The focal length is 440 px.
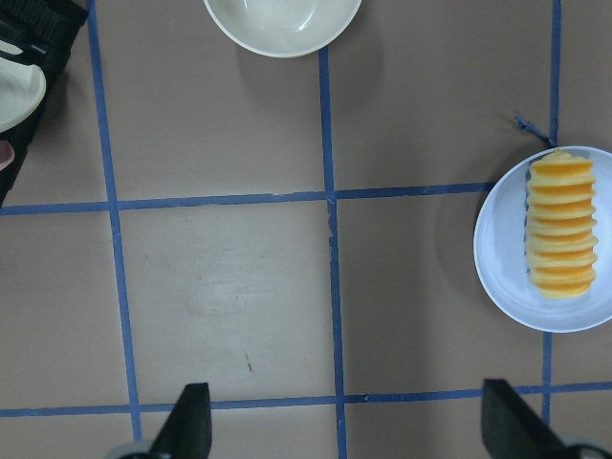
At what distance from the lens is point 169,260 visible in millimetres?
496

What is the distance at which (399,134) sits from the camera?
0.476m

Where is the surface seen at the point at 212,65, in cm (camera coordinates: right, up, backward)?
(-10.1, 17.4, -46.6)

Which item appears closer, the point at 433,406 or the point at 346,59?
the point at 346,59

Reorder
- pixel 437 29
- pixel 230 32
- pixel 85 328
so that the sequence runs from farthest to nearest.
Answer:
1. pixel 85 328
2. pixel 437 29
3. pixel 230 32

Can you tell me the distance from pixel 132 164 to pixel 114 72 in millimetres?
98

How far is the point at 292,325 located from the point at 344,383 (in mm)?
93

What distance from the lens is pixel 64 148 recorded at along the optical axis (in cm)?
47.8

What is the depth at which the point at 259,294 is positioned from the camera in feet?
1.644

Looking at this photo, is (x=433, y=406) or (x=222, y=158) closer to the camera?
(x=222, y=158)

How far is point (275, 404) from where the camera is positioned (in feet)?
1.705

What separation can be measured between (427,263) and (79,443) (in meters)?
0.462

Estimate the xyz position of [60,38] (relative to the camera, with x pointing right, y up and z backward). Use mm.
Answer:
(-245, 191, -438)

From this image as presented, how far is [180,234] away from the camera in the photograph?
1.613ft

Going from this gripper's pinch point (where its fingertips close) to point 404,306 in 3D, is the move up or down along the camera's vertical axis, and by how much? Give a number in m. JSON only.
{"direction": "down", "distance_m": 0.028}

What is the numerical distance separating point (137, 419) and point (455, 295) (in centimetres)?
39.8

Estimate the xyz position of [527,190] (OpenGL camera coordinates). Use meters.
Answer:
(0.237, 0.044, -0.479)

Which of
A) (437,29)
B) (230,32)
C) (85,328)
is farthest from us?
(85,328)

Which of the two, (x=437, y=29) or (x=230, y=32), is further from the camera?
(x=437, y=29)

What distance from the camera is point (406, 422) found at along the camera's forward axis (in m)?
0.523

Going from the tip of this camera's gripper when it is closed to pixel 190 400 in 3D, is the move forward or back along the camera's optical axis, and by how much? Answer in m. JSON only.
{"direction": "back", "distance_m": 0.029}

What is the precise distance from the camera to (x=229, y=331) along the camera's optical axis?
0.507 metres

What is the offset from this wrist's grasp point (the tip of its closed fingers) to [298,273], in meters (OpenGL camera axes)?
(-0.023, 0.010, -0.338)

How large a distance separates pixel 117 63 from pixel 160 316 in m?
0.277

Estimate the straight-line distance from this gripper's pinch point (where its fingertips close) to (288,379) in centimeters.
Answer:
37.5

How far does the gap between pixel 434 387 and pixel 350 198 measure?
9.56 inches

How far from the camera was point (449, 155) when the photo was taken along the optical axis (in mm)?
479
